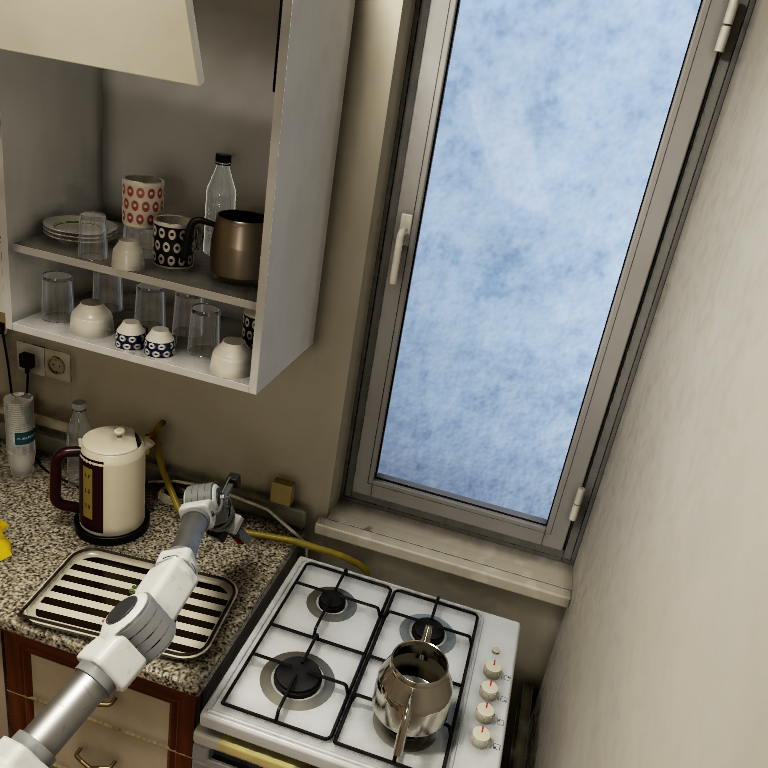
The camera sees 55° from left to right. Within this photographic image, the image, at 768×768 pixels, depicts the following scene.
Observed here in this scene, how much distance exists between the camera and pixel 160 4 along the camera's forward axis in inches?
35.55

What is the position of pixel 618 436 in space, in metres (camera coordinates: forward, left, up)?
(1.658, -0.528, -0.118)

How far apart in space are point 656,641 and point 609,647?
28.7cm

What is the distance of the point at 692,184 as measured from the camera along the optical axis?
146.9 cm

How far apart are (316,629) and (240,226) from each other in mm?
842

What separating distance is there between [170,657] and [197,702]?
0.109 metres

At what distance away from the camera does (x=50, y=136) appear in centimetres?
148.6

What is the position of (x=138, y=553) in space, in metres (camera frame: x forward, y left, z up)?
(1.707, 0.569, -0.393)

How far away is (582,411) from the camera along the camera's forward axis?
168.7 centimetres

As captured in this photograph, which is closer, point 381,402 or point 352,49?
point 352,49

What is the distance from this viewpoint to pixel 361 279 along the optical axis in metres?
1.620

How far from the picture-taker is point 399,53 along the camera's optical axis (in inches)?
57.50

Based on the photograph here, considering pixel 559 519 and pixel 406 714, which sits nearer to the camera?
pixel 406 714

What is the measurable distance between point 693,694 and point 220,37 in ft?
4.668

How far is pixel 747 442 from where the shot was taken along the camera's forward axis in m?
0.760

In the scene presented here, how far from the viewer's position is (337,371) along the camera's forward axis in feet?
5.637

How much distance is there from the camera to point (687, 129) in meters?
1.423

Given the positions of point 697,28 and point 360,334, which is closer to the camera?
point 697,28

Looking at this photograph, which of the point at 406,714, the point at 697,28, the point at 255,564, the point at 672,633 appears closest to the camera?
the point at 672,633

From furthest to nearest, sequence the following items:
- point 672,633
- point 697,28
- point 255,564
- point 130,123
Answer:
point 255,564
point 130,123
point 697,28
point 672,633

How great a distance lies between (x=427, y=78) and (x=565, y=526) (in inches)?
42.49

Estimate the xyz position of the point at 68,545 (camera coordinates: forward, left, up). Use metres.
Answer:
(1.695, 0.726, -0.371)

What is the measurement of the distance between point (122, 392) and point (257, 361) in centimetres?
67.4
